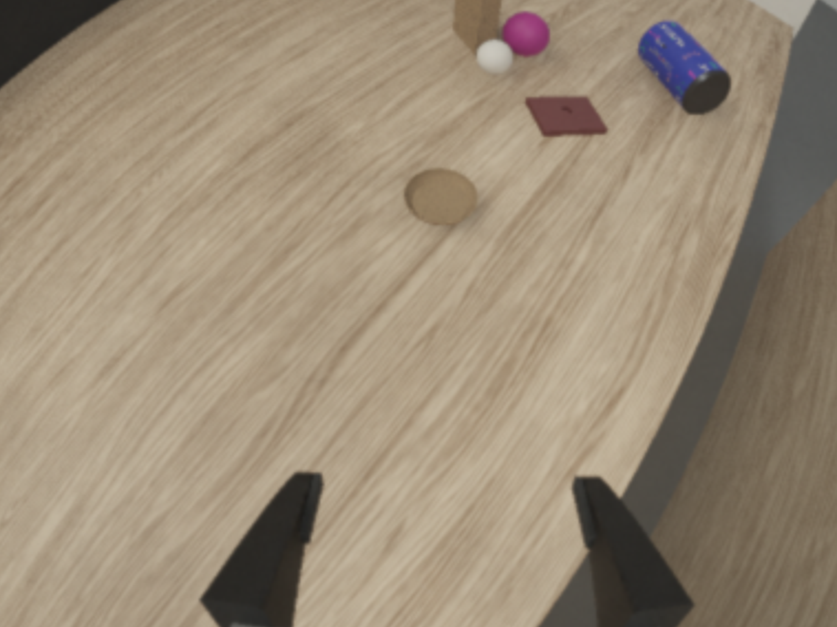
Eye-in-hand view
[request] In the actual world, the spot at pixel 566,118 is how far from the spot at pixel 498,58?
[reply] approx. 9.9 centimetres
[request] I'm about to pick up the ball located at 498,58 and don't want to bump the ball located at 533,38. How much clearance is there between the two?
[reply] approx. 1.4 centimetres
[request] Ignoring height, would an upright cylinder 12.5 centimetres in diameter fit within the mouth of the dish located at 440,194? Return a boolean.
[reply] false
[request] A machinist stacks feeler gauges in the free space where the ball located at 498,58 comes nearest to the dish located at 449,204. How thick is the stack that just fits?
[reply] approx. 16.5 centimetres
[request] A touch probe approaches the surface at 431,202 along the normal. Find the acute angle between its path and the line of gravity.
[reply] approx. 0 degrees
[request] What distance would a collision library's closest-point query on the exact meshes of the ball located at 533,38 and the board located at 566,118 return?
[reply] approx. 7.3 centimetres
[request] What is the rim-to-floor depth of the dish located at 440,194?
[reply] approx. 0.9 centimetres
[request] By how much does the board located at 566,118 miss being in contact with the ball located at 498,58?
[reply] approx. 4.5 centimetres
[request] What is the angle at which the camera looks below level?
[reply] approx. 63 degrees
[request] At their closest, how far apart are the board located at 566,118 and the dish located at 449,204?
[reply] approx. 11.0 centimetres
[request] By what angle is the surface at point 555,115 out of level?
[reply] approx. 1 degree
